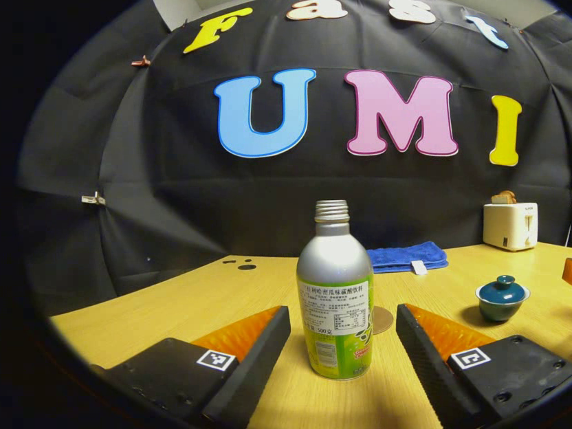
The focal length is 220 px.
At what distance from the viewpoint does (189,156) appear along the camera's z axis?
665mm

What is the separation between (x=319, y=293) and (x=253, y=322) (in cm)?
5.2

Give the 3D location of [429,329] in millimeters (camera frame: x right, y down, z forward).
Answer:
(70, 73, 85)

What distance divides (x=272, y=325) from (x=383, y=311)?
25.2 cm

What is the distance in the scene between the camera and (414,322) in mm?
98

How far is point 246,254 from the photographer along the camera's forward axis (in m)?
0.692

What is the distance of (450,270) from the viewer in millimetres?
395

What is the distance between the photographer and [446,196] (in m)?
0.518

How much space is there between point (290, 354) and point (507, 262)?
55.0 centimetres

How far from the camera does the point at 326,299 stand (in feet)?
0.476

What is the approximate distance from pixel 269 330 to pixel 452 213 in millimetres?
650

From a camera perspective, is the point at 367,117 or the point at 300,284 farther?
the point at 367,117

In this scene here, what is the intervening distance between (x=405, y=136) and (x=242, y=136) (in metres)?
0.464

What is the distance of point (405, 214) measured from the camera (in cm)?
56.1

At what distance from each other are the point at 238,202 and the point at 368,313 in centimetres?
56.2

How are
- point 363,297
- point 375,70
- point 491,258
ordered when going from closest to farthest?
1. point 363,297
2. point 491,258
3. point 375,70

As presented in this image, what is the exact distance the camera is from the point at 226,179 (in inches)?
25.61

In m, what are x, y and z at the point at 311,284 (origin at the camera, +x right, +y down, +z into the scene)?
(0.016, 0.057, 0.150)

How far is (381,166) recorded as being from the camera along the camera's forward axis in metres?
0.548

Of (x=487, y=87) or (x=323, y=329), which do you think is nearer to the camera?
(x=323, y=329)

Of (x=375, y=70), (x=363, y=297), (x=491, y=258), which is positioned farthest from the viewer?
(x=375, y=70)

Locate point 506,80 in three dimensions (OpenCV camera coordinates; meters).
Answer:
(0.750, -0.587, 0.342)

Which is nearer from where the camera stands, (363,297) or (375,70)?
(363,297)
